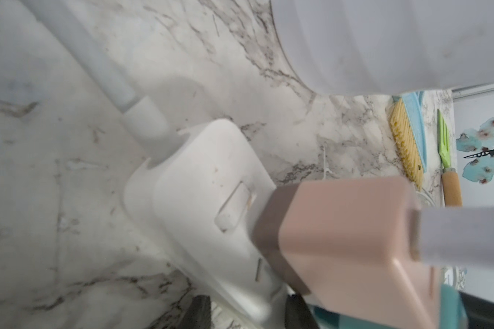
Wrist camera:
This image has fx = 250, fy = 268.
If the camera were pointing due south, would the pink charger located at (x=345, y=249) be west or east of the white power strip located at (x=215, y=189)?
West.
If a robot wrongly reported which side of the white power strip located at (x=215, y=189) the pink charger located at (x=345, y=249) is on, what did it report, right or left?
Left.
